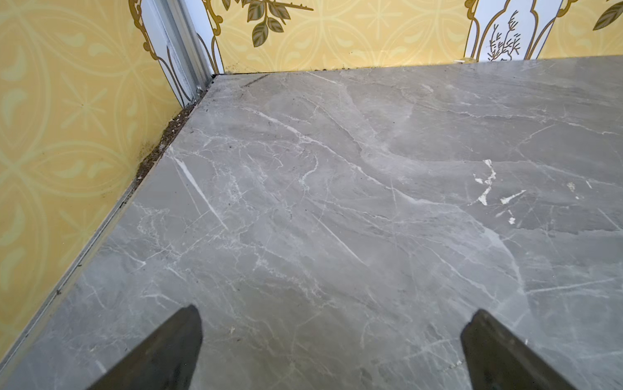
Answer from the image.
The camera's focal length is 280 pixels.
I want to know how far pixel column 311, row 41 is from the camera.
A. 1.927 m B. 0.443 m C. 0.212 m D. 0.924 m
B
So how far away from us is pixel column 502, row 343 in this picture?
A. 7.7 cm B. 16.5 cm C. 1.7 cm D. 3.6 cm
A
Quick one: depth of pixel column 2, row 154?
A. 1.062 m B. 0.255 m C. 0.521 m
B
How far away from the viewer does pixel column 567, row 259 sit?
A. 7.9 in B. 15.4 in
A
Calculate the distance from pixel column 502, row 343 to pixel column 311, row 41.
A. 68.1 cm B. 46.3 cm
B
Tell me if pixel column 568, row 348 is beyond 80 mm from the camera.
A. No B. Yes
B
